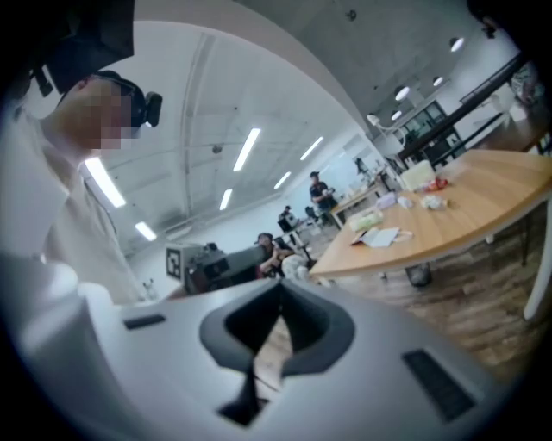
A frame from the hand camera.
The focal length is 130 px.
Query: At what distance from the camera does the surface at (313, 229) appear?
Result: The surface at (313, 229) sits about 4.99 meters away.
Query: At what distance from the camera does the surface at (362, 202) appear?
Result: The surface at (362, 202) sits about 4.42 meters away.
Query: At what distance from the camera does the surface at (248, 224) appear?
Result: The surface at (248, 224) sits about 5.50 meters away.
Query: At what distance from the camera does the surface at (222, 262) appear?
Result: The surface at (222, 262) sits about 0.18 meters away.
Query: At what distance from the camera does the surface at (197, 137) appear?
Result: The surface at (197, 137) sits about 2.31 meters away.
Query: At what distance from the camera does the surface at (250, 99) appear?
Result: The surface at (250, 99) sits about 2.25 meters away.
